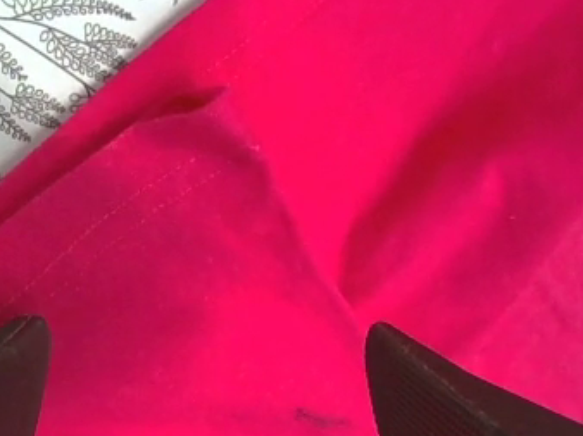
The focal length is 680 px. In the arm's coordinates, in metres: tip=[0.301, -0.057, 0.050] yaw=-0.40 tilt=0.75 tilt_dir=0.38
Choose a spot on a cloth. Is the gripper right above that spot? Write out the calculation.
Cloth: at (207, 247)
Going straight down, the gripper lands at: (143, 293)
Error right in the image ≈ 0.018 m
Error up in the image ≈ 0.010 m
Image right, in the arm's axes = (cos(yaw), sin(yaw)) = (cos(-0.40), sin(-0.40)) = (0.921, -0.389)
Image up, in the arm's axes = (-sin(yaw), cos(yaw)) = (0.389, 0.921)
Move = error right · image right + error up · image up = 0.018 · (0.921, -0.389) + 0.010 · (0.389, 0.921) = (0.020, 0.002) m
New position = tip + move = (0.301, -0.057) + (0.020, 0.002) = (0.321, -0.055) m
Distance to move = √(0.020² + 0.002²) = 0.02010 m
Lined up (within 0.02 m)? 0.02010 ≥ 0.02, so no
